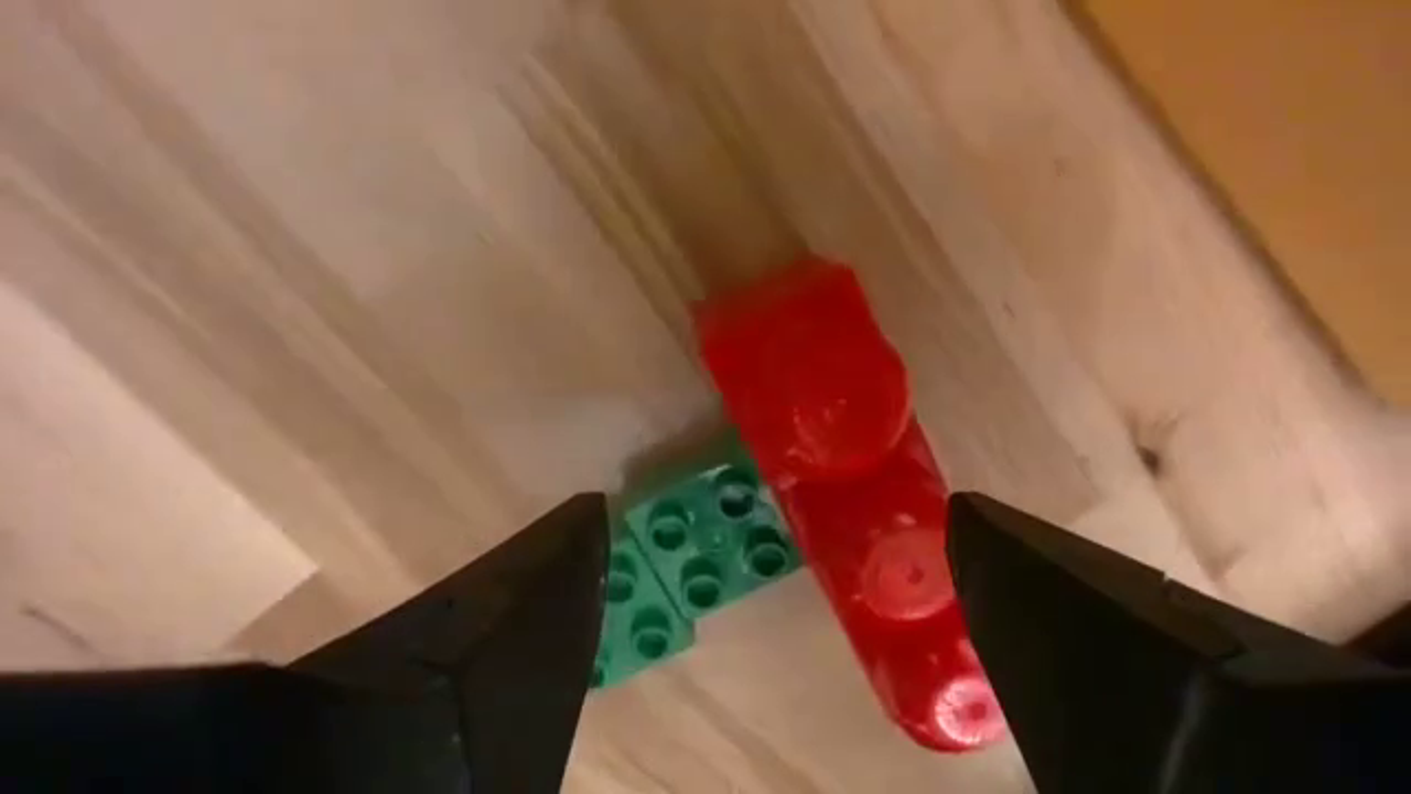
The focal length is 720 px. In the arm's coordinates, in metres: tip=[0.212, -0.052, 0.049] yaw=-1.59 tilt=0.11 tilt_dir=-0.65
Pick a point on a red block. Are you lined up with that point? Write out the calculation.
Red block: pixel (849, 497)
Going straight down, the gripper lands at: (770, 469)
Gap right in the image ≈ 0.014 m
Gap up in the image ≈ -0.005 m
Image right, in the arm's axes = (cos(yaw), sin(yaw)) = (cos(-1.59), sin(-1.59)) = (-0.019, -1.000)
Image up, in the arm's axes = (-sin(yaw), cos(yaw)) = (1.000, -0.019)
Move = gap right * image right + gap up * image up = 0.014 * (-0.019, -1.000) + (-0.005) * (1.000, -0.019) = (-0.005, -0.014) m
Target = tip + move = (0.212, -0.052) + (-0.005, -0.014) = (0.207, -0.066) m
Length of the move = sqrt((-0.005)^2 + (-0.014)^2) = 0.015 m
Lined up (within 0.02 m)? 0.015 < 0.02, so yes
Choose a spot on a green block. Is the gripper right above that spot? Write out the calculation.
Green block: pixel (695, 561)
Going straight down, the gripper lands at: (770, 469)
Gap right in the image ≈ -0.013 m
Gap up in the image ≈ -0.030 m
Image right, in the arm's axes = (cos(yaw), sin(yaw)) = (cos(-1.59), sin(-1.59)) = (-0.019, -1.000)
Image up, in the arm's axes = (-sin(yaw), cos(yaw)) = (1.000, -0.019)
Move = gap right * image right + gap up * image up = -0.013 * (-0.019, -1.000) + (-0.030) * (1.000, -0.019) = (-0.030, 0.014) m
Target = tip + move = (0.212, -0.052) + (-0.030, 0.014) = (0.182, -0.038) m
Length of the move = sqrt((-0.030)^2 + 0.014^2) = 0.033 m
Lined up (within 0.02 m)? 0.033 >= 0.02, so no
